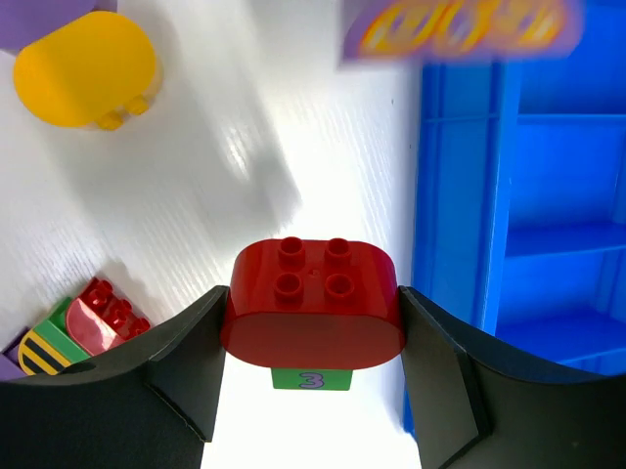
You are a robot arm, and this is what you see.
Relative to the camera, the surface at (21,363) sits at a depth of one hundred ninety-six millimetres.
From the viewpoint of this photo, the surface at (504,391) is sixty-three millimetres away.
The actual distance between the surface at (134,28) and the surface at (558,323) is close to three hundred fifty-eight millimetres.
A string stretched from the surface at (300,106) to the surface at (21,363) would measure two hundred seven millimetres.
